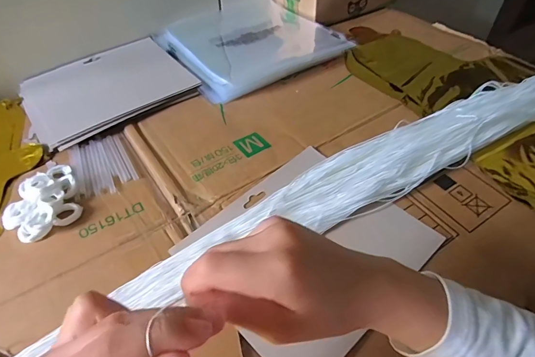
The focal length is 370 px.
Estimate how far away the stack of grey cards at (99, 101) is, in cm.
50.6
